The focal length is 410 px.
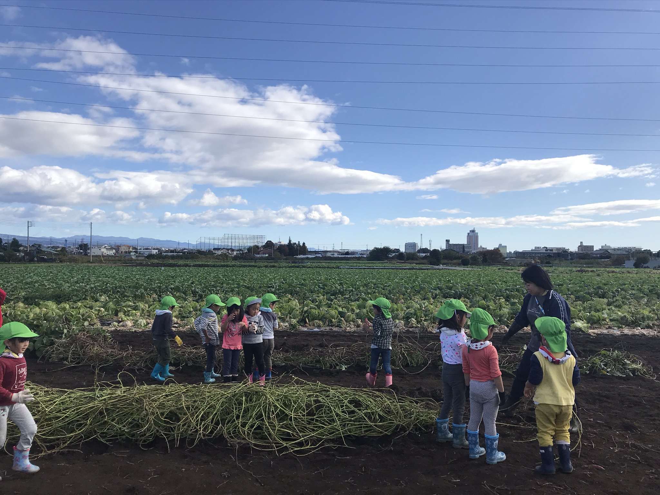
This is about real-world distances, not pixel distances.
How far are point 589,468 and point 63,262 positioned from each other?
8078 centimetres

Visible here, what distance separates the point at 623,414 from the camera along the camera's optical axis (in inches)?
219

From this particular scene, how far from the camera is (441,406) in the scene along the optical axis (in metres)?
5.38

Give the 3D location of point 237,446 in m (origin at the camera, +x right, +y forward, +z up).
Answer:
(-0.99, 4.38, -2.12)

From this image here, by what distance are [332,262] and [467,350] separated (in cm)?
7078

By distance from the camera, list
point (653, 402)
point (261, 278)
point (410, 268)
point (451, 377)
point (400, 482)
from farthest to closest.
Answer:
point (410, 268) > point (261, 278) > point (653, 402) > point (451, 377) > point (400, 482)

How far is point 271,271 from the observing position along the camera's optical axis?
129 ft

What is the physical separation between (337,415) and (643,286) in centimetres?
2695

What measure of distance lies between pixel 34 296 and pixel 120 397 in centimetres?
1626

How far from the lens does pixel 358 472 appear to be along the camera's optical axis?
4020 millimetres

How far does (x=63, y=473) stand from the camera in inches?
153

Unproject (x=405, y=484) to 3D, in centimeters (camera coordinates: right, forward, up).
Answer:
(70, 380, -220)

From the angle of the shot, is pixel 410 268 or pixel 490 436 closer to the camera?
pixel 490 436

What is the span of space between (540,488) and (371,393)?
223cm

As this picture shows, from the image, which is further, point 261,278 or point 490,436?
point 261,278

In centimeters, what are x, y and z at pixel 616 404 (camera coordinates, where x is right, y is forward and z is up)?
(418, 597, -228)

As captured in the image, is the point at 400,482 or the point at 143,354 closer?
the point at 400,482

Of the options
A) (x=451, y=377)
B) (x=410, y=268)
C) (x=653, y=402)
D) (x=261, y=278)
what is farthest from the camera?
(x=410, y=268)

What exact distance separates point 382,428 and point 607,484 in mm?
2216

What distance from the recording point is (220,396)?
16.2ft

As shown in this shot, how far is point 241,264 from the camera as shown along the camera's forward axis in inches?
2547

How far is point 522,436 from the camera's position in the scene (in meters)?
4.86

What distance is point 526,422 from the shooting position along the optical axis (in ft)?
17.4
